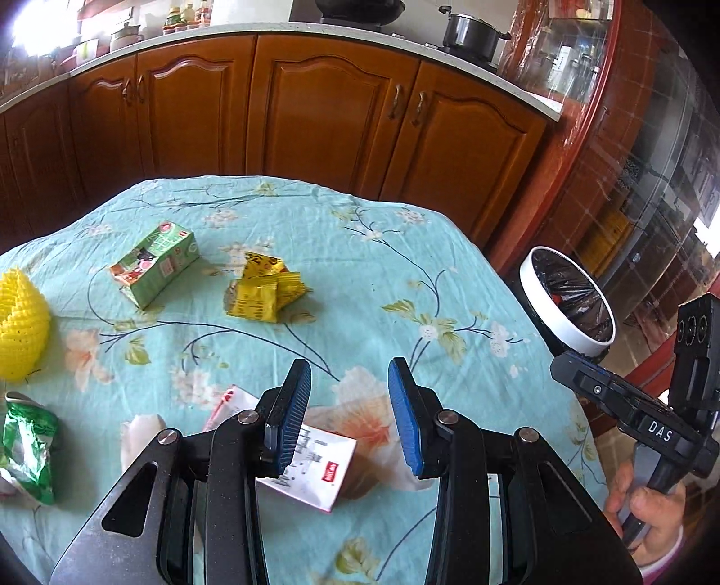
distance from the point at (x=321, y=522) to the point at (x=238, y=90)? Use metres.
0.930
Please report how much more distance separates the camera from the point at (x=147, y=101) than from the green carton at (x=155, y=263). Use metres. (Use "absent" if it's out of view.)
0.374
